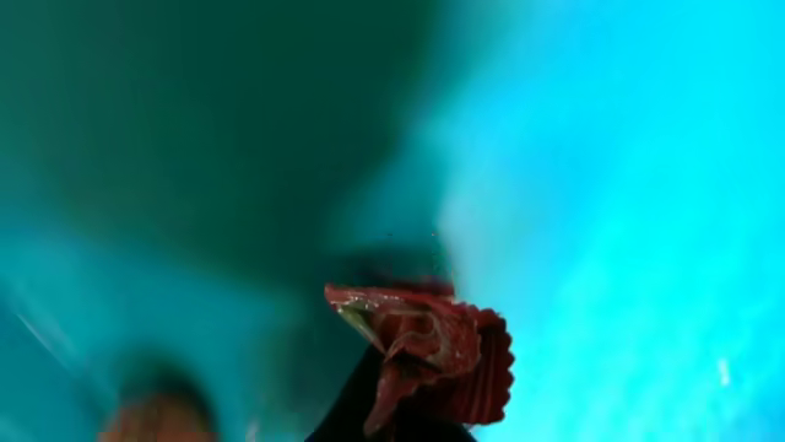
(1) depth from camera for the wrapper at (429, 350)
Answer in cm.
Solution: 8
